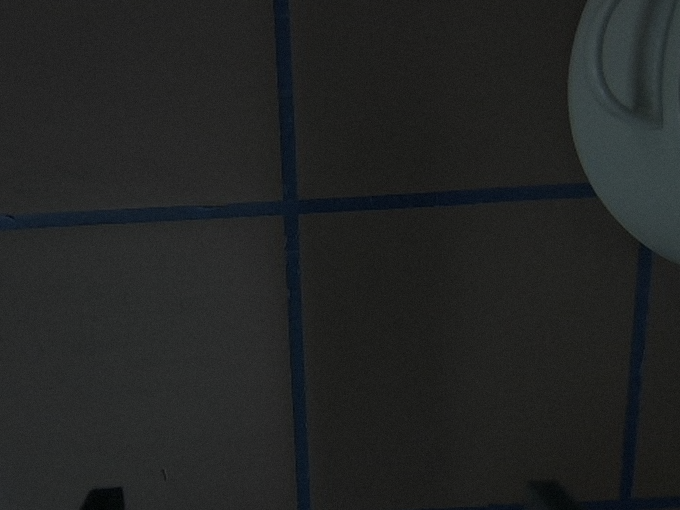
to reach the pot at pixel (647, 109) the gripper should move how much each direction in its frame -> Right by 17 centimetres, up by 12 centimetres and forward by 17 centimetres
